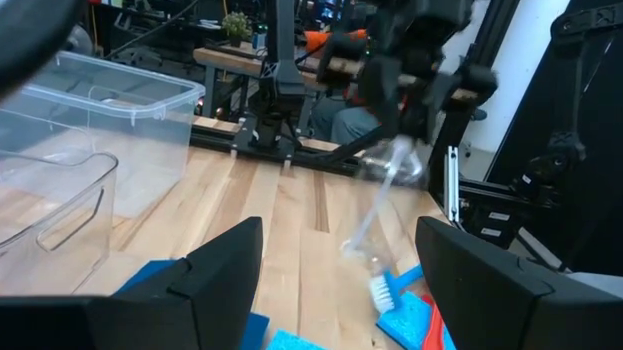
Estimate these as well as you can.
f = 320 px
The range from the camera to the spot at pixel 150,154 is 39.5 cm.
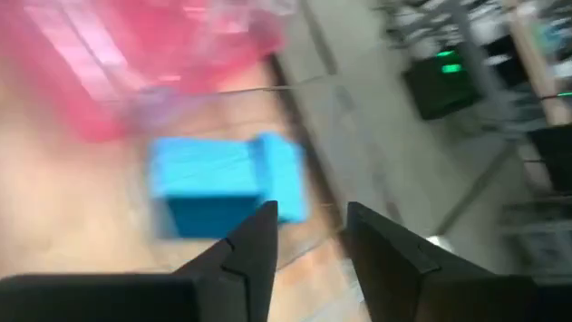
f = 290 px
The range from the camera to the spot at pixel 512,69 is 240.1 cm.
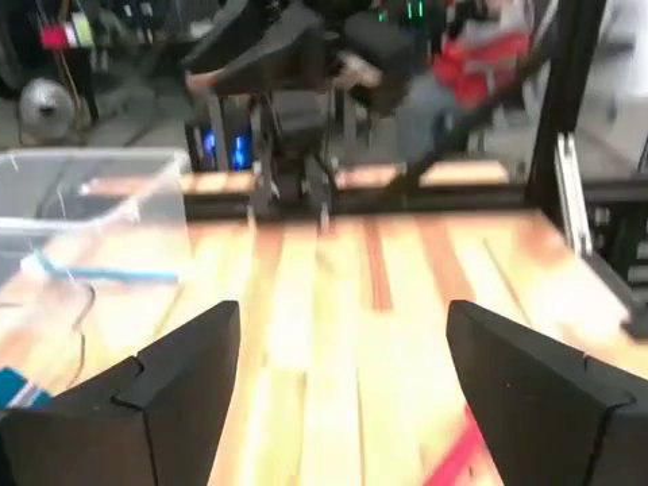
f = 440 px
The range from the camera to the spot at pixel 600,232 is 63.8 cm.
